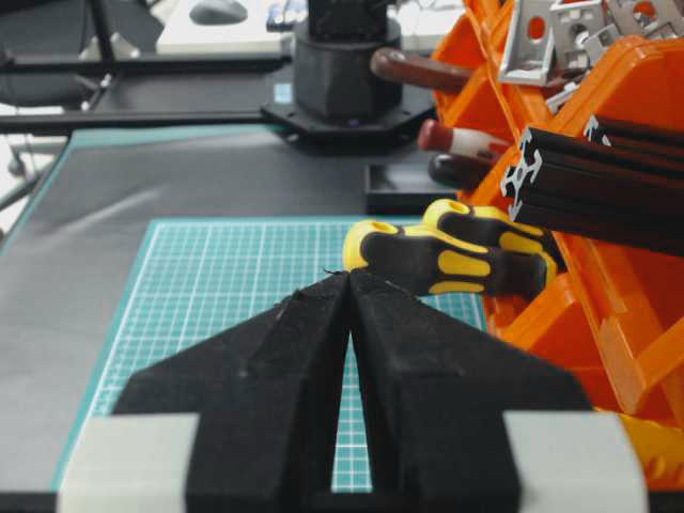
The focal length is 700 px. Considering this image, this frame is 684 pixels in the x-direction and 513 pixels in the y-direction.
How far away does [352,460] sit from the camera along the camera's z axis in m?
0.431

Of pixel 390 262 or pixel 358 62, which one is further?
pixel 358 62

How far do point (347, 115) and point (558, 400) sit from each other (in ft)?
2.224

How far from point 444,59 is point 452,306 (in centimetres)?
18.5

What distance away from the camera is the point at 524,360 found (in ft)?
0.268

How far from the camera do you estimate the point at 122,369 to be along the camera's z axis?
0.495m

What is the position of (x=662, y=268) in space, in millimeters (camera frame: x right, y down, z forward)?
(93, 1, 198)

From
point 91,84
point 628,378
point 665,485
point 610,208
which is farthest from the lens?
point 91,84

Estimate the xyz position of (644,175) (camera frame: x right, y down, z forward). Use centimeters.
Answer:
(8.0, -2.4, 18.0)

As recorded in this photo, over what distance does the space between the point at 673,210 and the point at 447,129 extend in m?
0.228

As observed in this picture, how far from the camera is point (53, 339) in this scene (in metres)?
0.522

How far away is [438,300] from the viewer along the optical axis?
542mm

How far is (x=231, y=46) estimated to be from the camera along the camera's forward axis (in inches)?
42.70

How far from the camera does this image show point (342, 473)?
16.65 inches

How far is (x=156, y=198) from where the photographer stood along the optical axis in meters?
0.659

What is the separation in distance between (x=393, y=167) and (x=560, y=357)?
0.424 metres

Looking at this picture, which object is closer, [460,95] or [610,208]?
[610,208]

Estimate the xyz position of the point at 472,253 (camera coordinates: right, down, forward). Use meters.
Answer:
(0.059, -0.006, 0.302)

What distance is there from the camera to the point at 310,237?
60.6 centimetres

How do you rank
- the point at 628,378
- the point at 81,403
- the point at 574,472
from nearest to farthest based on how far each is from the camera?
the point at 574,472, the point at 628,378, the point at 81,403

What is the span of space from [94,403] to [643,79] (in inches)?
15.73

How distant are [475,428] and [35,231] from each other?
2.055 ft

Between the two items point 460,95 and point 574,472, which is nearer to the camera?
point 574,472
